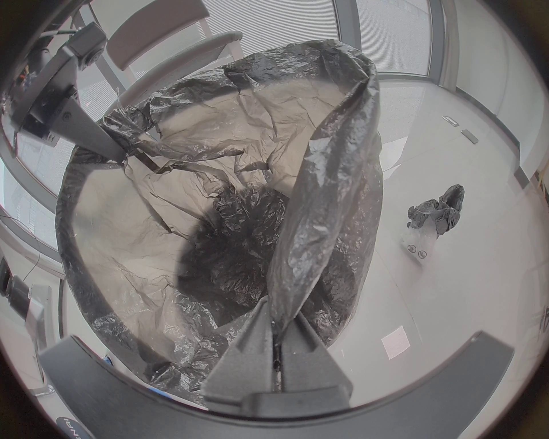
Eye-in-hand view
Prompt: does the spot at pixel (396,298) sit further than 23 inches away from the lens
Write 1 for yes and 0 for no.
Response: 0

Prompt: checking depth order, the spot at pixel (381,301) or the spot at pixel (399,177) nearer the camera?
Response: The spot at pixel (381,301)

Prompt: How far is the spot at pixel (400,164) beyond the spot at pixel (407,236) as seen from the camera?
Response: 5.1 inches

